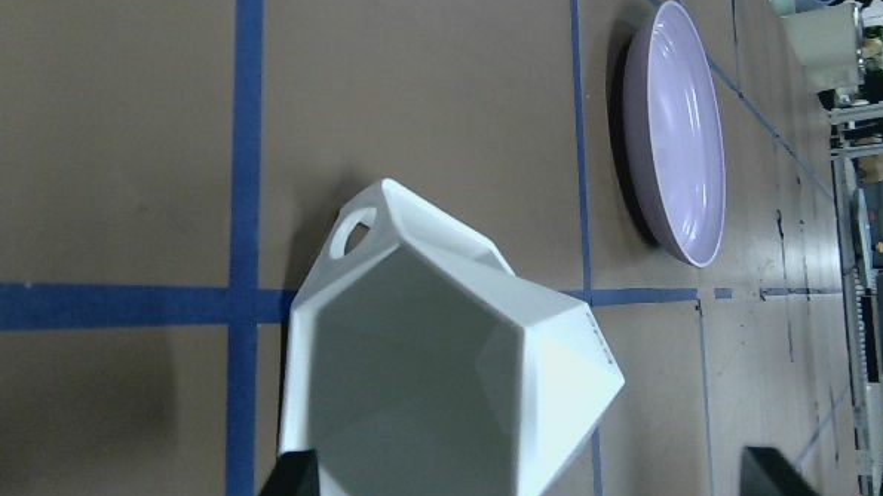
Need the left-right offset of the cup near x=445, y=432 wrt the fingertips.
left by 2.1 centimetres
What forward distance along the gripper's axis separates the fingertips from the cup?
about 1.3 centimetres
